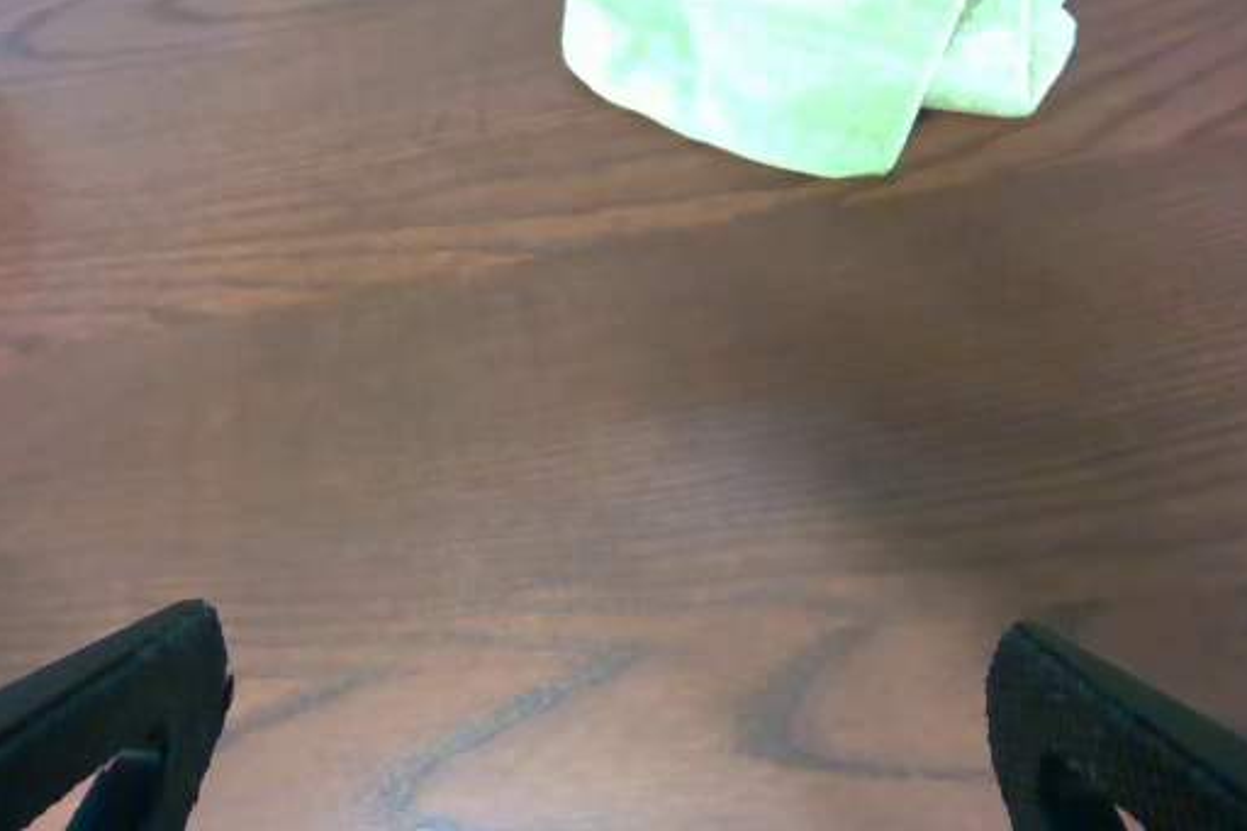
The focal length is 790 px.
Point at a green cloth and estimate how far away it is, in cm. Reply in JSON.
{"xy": [775, 52], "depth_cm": 36.1}
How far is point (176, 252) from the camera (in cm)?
41.6
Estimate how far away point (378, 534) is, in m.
0.329
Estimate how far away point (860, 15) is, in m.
0.343
